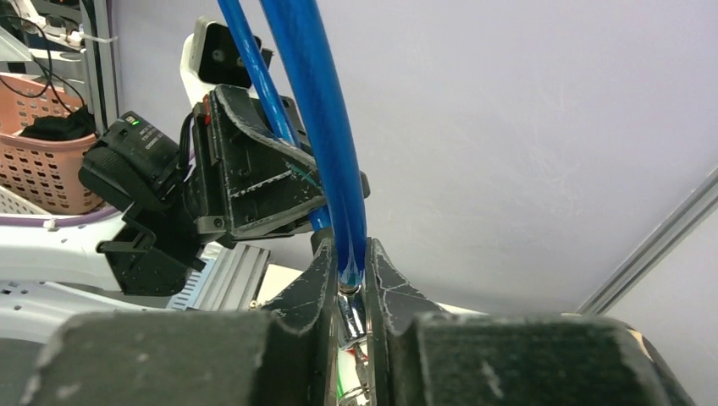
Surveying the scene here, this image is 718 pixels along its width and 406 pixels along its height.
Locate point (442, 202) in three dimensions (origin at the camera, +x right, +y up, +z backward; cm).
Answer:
(15.9, 0.3, -68.3)

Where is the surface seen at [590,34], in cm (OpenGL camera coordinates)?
(32.9, 24.0, -51.1)

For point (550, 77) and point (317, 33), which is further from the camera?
point (550, 77)

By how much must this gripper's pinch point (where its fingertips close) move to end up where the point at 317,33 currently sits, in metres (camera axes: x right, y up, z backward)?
(-0.007, 0.054, 0.069)

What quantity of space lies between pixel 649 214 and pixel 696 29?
1.058 feet

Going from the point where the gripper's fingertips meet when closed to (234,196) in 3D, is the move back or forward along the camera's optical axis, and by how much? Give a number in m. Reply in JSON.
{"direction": "forward", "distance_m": 0.070}

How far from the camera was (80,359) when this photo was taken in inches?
1.25

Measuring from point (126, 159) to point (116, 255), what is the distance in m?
0.092

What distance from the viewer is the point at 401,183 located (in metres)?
0.665

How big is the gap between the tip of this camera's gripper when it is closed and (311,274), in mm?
48

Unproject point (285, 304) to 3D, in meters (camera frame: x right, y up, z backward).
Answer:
(-0.016, -0.023, -0.082)

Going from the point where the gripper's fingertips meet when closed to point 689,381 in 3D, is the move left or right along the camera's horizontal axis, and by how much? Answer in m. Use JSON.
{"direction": "right", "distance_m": 0.030}

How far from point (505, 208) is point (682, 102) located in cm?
30.3

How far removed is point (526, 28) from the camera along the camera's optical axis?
511 millimetres

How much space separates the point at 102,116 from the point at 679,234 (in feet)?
3.371

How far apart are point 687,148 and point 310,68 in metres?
0.762

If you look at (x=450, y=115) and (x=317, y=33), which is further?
(x=450, y=115)

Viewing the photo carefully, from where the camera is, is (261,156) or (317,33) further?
(261,156)

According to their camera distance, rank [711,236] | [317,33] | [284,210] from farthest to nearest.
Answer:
[711,236]
[284,210]
[317,33]

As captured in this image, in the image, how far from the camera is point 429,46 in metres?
0.531

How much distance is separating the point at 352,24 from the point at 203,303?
0.508 meters

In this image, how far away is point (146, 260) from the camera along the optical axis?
12.06 inches

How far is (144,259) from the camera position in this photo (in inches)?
12.03

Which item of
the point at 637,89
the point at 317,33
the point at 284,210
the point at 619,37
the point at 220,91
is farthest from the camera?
the point at 637,89

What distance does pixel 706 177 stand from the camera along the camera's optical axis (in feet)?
2.058

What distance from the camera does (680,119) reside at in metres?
0.573

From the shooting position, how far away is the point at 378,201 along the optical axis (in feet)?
2.264
